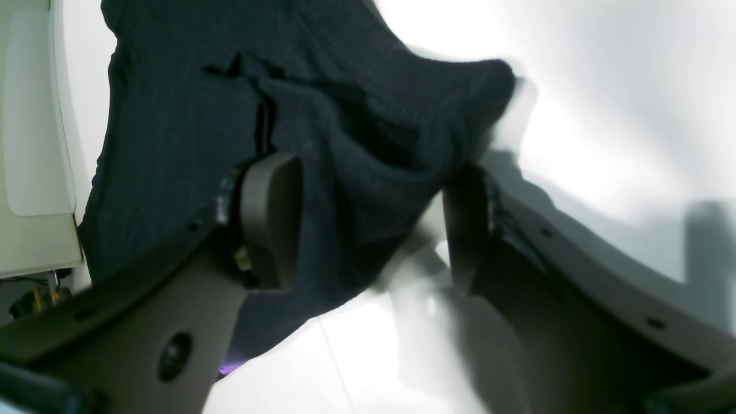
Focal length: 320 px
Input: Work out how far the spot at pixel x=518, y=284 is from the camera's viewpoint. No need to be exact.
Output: 72 mm.
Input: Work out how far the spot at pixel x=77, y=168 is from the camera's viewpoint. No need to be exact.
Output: 528 mm.
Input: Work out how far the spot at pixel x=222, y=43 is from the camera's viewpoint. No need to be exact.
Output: 174 mm.
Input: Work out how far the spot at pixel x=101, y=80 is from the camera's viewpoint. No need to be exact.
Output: 385 mm.
